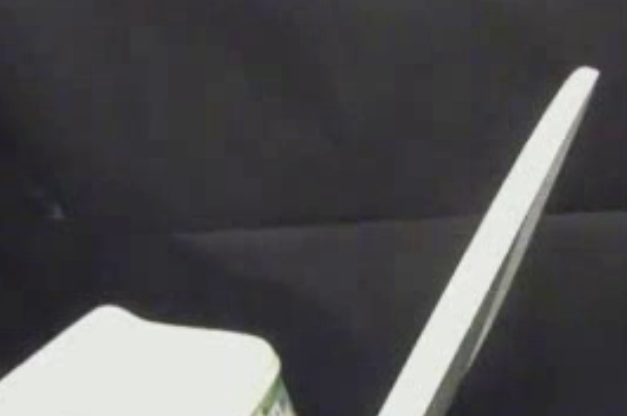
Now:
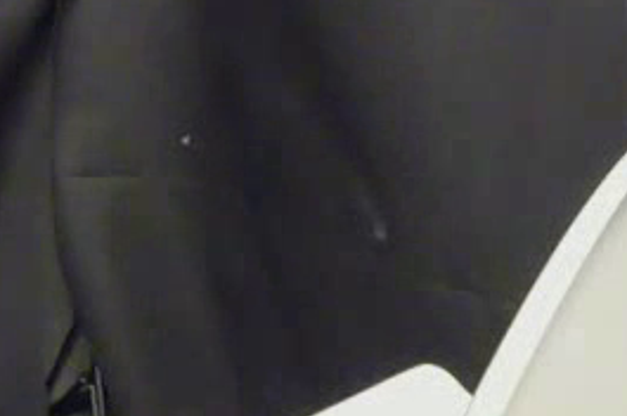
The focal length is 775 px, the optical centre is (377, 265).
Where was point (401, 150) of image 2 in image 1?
[48, 139]
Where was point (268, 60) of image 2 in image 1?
out of view
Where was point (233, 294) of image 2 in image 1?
out of view
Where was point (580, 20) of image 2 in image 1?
out of view
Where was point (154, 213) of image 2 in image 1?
out of view
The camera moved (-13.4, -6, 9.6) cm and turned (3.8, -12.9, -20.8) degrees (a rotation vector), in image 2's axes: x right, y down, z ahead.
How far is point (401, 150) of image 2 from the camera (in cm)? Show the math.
Same point in image 1: (48, 139)
Lens distortion: too large to triangulate
Estimated depth ≈ 77.2 cm
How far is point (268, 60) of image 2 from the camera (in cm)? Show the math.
Same point in image 1: out of view, so can't triangulate
Estimated depth ≈ 85.1 cm
